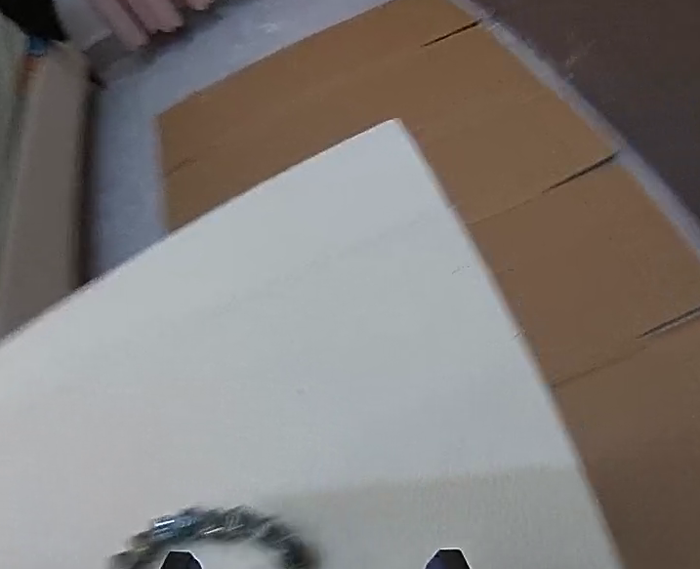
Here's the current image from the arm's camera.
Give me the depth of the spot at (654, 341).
59.2cm.
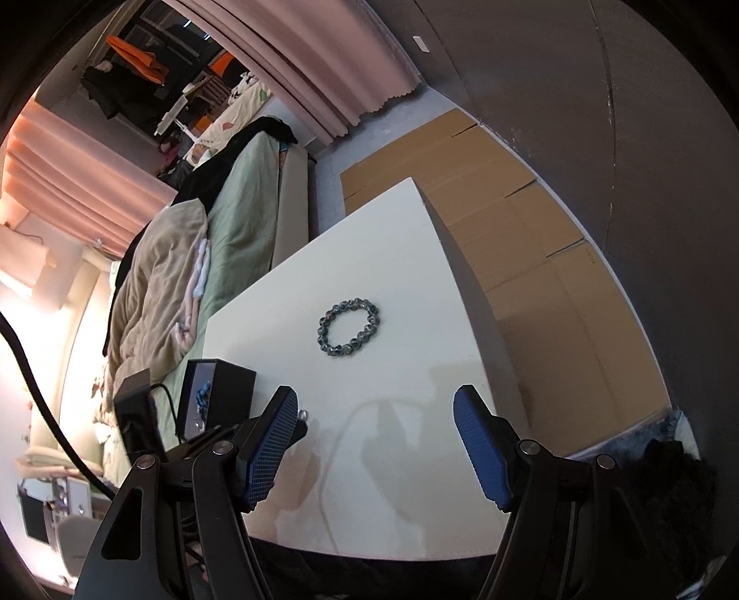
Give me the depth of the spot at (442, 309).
21.7cm.
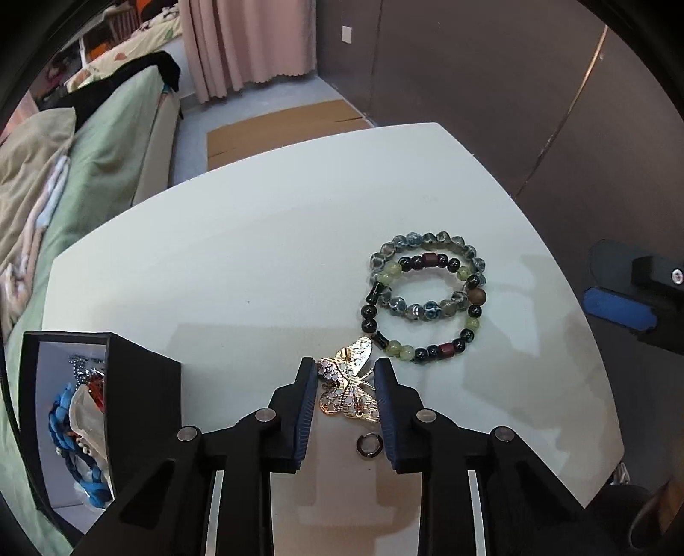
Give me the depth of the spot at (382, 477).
10.5cm.
